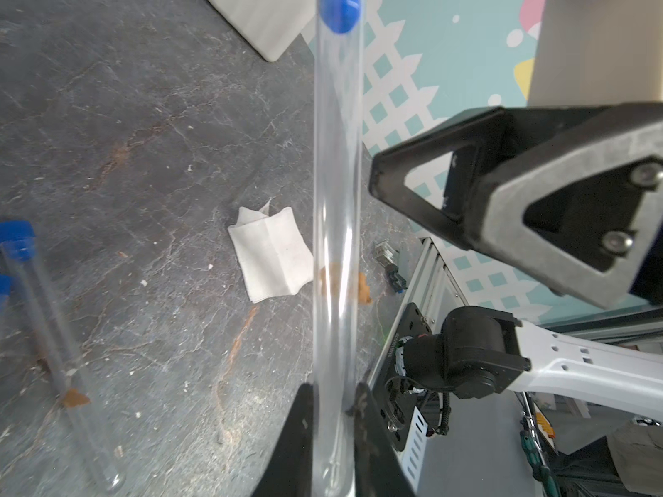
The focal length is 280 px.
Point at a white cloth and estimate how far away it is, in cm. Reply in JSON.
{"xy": [275, 258], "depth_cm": 25.9}
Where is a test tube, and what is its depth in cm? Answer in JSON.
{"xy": [15, 237], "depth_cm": 16.2}
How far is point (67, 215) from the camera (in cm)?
19.1
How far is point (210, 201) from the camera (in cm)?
27.4
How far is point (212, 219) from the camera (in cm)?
27.0
